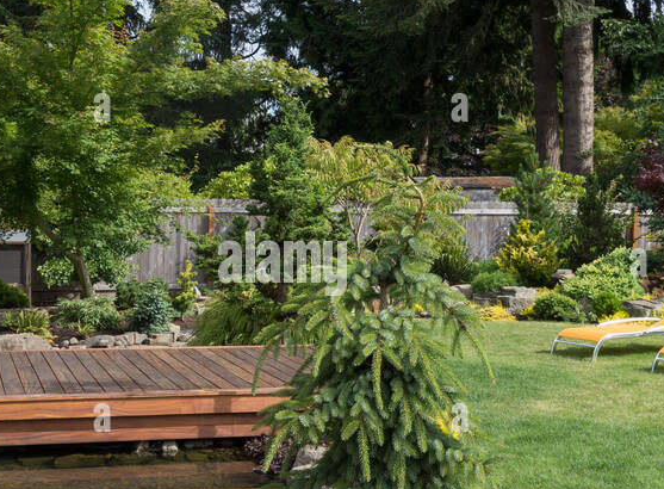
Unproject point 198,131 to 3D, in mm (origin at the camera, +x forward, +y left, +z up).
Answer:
(14906, 1797, 1501)

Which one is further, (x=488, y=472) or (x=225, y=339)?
(x=225, y=339)

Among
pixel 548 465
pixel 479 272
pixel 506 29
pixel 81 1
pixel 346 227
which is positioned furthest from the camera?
pixel 506 29

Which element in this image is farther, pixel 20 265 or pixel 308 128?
pixel 20 265

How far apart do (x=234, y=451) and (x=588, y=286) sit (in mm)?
7351

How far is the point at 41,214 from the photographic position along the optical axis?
1320 centimetres

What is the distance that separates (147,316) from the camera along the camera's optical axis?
1236 cm

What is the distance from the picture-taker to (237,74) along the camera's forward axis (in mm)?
19659

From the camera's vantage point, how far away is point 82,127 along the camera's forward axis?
12.5 m

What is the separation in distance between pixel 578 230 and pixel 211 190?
5.95 m

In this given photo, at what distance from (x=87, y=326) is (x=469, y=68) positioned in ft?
44.5

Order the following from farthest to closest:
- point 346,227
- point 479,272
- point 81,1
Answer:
point 479,272 > point 81,1 > point 346,227

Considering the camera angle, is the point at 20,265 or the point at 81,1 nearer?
the point at 81,1

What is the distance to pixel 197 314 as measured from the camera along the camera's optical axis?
1415 centimetres

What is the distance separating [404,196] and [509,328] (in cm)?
968

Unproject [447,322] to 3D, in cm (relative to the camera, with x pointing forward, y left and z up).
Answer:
(361, -37, -26)

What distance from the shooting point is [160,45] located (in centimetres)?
1422

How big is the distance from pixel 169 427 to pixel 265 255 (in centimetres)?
283

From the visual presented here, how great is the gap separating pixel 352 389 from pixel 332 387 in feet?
0.26

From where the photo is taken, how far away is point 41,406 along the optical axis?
25.4 ft

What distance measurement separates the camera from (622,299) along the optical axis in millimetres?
14259

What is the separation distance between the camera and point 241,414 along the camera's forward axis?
8.18m

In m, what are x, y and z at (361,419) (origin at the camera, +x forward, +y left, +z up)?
(3.38, -0.09, -0.54)
